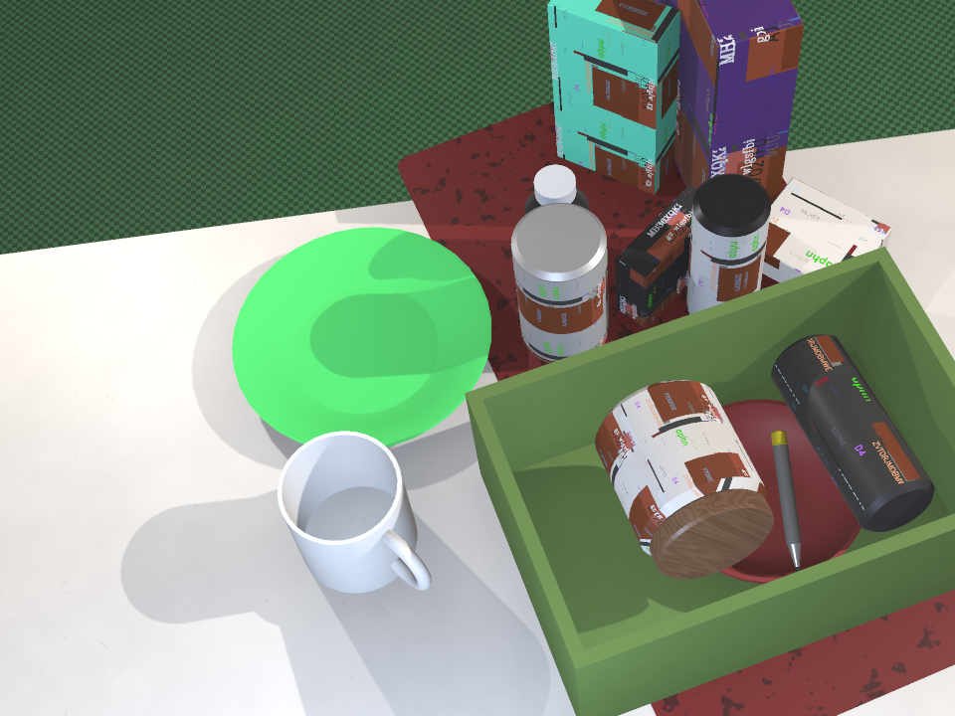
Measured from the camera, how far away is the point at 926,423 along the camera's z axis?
40.43 inches

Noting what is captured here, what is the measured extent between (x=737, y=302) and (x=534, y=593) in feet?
0.77

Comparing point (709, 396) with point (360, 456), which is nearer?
point (709, 396)

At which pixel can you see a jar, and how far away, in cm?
(683, 478), 93.3 cm

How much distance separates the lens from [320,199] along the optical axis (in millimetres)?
2402

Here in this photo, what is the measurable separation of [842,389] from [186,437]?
0.48m

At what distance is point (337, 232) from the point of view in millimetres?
1181

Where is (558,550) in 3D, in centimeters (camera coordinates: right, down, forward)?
(5.6, 13.4, 105.3)

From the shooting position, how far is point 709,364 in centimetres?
105.3

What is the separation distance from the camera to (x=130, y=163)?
2.47 metres

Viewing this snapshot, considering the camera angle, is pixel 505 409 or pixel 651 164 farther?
pixel 651 164

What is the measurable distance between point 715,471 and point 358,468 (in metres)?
0.27

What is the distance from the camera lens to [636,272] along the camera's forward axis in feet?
3.56

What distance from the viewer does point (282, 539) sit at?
1.08 metres

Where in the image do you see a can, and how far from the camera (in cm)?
[852, 434], 97.7 cm

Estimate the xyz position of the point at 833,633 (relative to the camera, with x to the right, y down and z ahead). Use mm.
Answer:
(236, 184, 1007)

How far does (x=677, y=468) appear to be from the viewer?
36.91 inches

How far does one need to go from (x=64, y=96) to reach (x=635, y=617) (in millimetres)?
1839

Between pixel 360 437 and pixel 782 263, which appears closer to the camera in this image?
pixel 360 437
